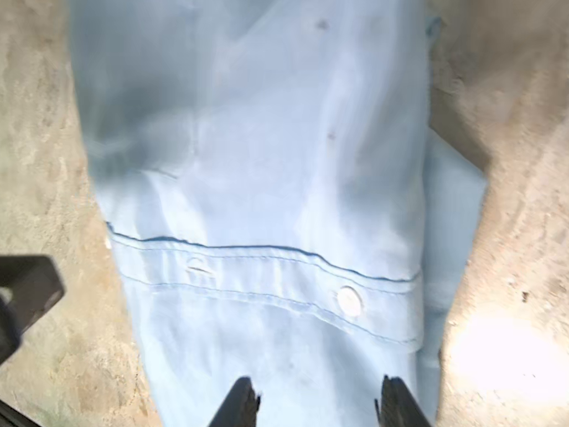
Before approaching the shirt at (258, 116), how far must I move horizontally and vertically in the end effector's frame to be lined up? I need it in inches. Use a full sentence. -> To line the gripper up with the shirt at (258, 116) in its own frame, it should move 0.8 inches left and 1.8 inches up.
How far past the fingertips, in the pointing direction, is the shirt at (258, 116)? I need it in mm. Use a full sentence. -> For the fingertips to be even with the shirt at (258, 116), the arm must advance 77 millimetres.
